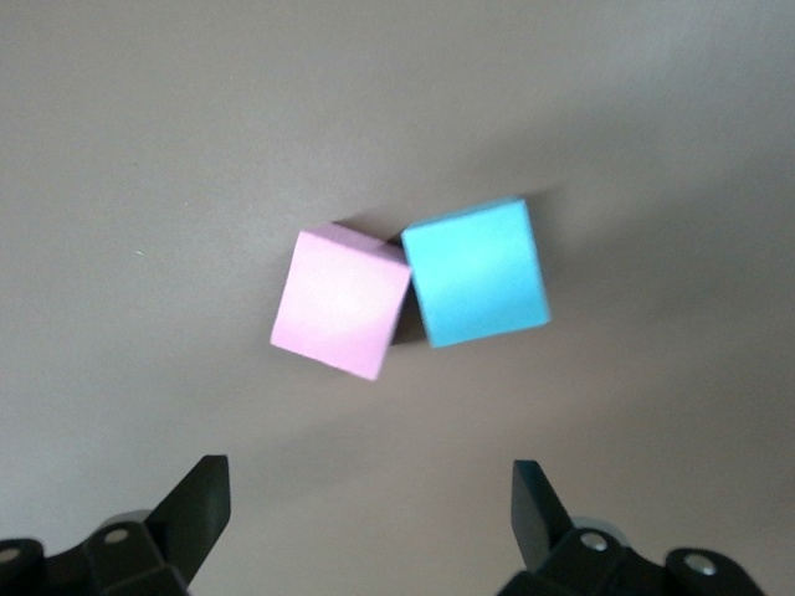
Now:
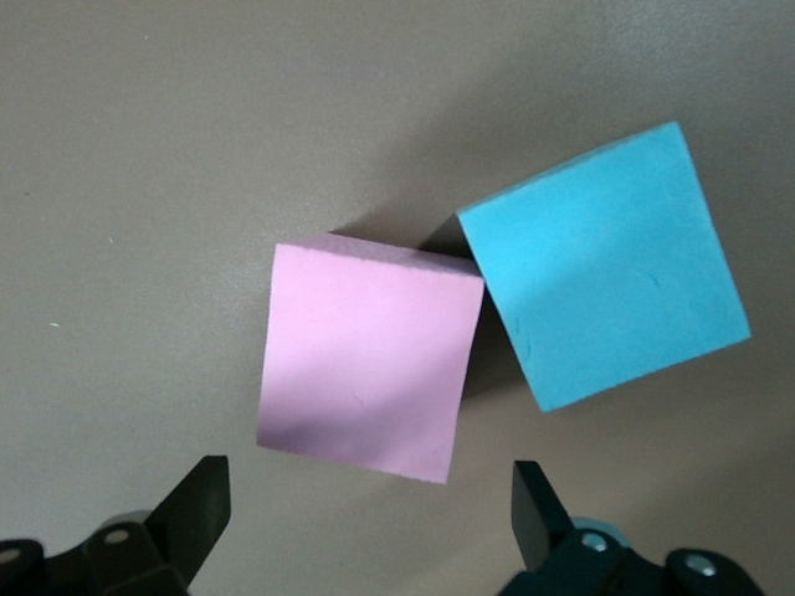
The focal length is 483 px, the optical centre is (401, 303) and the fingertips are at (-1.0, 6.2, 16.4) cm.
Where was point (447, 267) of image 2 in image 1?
[394, 258]
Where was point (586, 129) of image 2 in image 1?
[488, 188]
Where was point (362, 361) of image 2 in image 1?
[338, 304]
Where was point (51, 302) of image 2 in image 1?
[138, 237]
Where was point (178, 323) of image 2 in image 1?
[222, 264]
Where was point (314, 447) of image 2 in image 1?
[303, 349]
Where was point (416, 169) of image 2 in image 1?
[393, 191]
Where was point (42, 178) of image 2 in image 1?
[147, 155]
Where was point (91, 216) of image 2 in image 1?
[175, 185]
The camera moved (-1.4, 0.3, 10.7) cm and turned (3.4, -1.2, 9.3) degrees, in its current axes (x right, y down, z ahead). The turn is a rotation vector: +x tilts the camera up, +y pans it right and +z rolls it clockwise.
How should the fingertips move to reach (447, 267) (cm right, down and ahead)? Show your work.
Match in image 1: (394, 258)
Lens distortion: small
Corrected for the turn = (394, 258) rotated by (-3.4, 1.2, -9.3) degrees = (399, 288)
Parallax in x = 399 - 447 = -48 px
Pixels from centre = 399 - 401 = -2 px
Depth = (focal length · move right - pixels from centre · move ahead) / parallax = (483 · (-1.4) - (-2) · 10.7) / (-48) = (-676.2 - (-21.4)) / (-48) = -654.8 / (-48) = 13.6 cm
Right of the camera = (x - centre x) · depth / focal length = (447 - 401) · 13.6 / 483 = 1.3 cm
Down from the camera = (y - centre y) · depth / focal length = (267 - 303) · 13.6 / 483 = -1.0 cm
From the fingertips = (right, down, depth) - fingertips = (1.3, -1.0, 13.6) - (-1.0, 6.2, 16.4) = (2.3, -7.2, -2.8) cm
Between the fingers? no
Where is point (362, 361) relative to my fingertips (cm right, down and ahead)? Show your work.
Match in image 1: (338, 304)
Lens distortion: small
Corrected for the turn = (338, 304) rotated by (-3.4, 1.2, -9.3) degrees = (351, 342)
Parallax in y = 342 - 361 = -19 px
Pixels from centre = 342 - 303 = 39 px
Depth = (focal length · move down - pixels from centre · move ahead) / parallax = (483 · 0.3 - 39 · 10.7) / (-19) = (144.9 - 417.3) / (-19) = -272.4 / (-19) = 14.3 cm
Right of the camera = (x - centre x) · depth / focal length = (362 - 401) · 14.3 / 483 = -1.2 cm
Down from the camera = (y - centre y) · depth / focal length = (361 - 303) · 14.3 / 483 = 1.7 cm
From the fingertips = (right, down, depth) - fingertips = (-1.2, 1.7, 14.3) - (-1.0, 6.2, 16.4) = (-0.2, -4.5, -2.1) cm
Between the fingers? no
